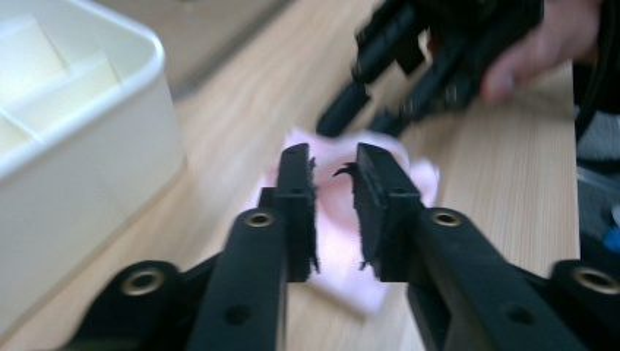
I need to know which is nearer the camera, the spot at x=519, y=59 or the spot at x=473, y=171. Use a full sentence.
In this photo, of the spot at x=519, y=59 and the spot at x=473, y=171, the one closer to the camera is the spot at x=519, y=59.
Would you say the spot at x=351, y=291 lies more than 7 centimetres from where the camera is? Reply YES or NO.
YES
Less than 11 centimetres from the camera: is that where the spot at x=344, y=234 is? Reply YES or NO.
NO
